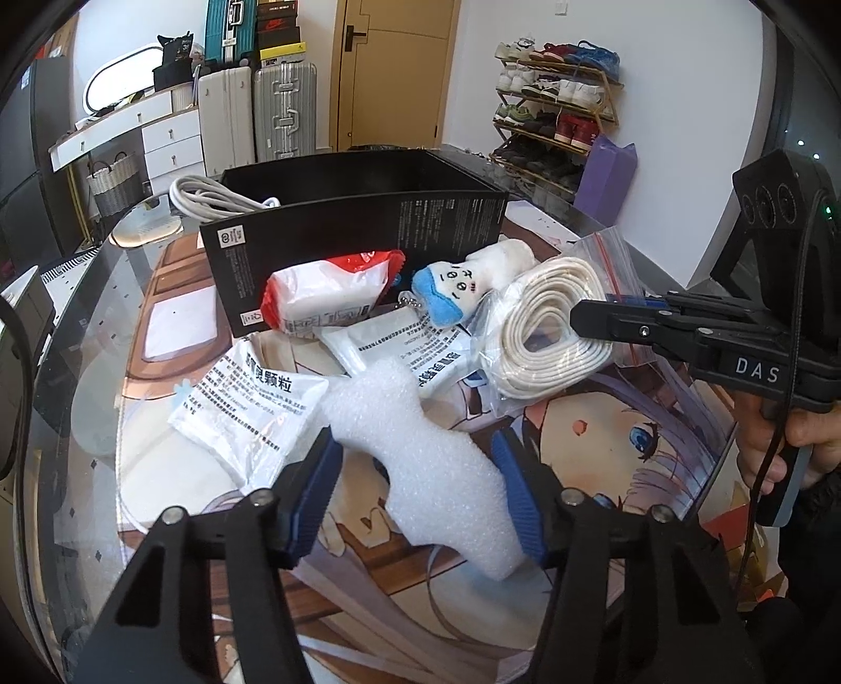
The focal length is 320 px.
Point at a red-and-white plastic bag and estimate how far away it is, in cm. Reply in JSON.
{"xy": [337, 290], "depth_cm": 13.8}
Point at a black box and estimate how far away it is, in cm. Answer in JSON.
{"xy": [410, 200], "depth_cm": 15.9}
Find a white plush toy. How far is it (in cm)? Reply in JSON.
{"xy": [451, 290], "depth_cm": 16.9}
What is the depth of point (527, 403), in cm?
16.2
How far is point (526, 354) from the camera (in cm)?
15.3
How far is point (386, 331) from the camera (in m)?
0.165
